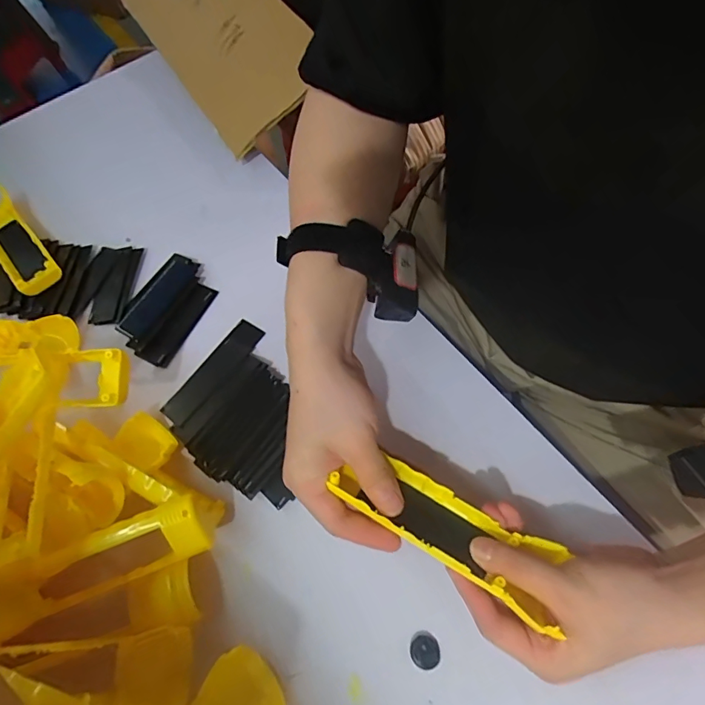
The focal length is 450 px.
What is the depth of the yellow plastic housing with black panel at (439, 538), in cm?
29.1
